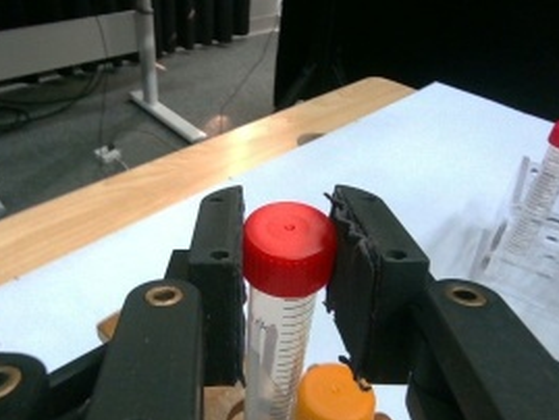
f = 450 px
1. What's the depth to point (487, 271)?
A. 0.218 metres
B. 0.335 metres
B.
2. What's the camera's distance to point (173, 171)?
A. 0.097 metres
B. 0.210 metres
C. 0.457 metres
C.
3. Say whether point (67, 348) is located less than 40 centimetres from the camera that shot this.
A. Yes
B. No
A.
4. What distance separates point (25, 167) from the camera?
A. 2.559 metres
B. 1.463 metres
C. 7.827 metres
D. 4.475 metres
B.
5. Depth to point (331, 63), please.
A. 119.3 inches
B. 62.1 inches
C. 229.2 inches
B.
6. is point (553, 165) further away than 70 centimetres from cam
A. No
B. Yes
A.
